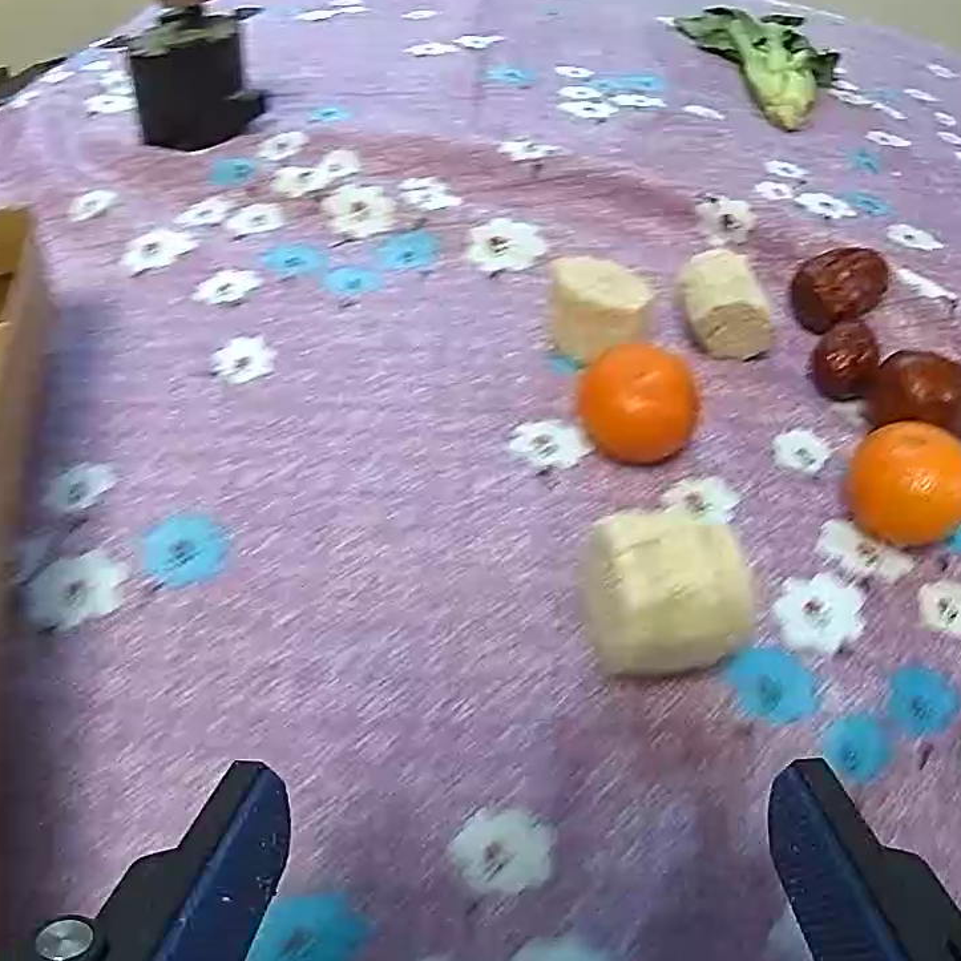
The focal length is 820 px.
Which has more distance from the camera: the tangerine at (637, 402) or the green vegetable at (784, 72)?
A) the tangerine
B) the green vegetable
B
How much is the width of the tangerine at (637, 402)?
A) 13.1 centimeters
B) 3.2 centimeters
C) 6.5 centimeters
B
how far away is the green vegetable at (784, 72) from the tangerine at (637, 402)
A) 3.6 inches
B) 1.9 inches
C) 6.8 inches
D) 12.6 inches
D
